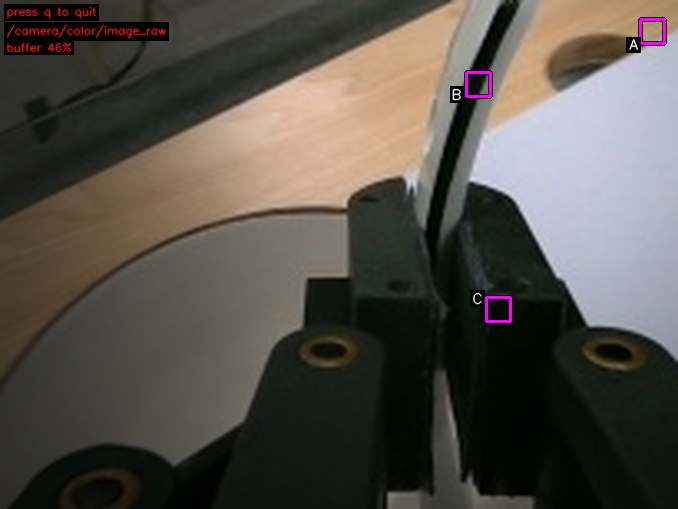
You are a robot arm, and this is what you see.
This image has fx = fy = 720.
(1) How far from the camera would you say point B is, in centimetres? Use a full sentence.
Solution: The depth of point B is 9.0 cm.
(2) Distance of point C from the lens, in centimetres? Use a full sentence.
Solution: Relative to the camera, point C sits at a depth of 7.8 cm.
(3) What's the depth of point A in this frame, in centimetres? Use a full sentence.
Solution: Point A is at a depth of 31.6 cm.
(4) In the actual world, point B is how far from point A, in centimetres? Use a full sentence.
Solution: The actual distance between point B and point A is close to 26.9 cm.
